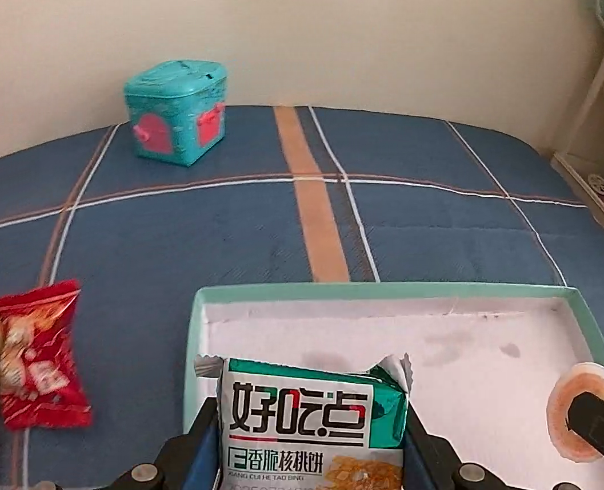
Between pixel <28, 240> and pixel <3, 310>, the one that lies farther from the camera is pixel <28, 240>.
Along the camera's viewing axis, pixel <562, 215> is 14 inches out.
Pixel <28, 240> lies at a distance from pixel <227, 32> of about 11 inches.
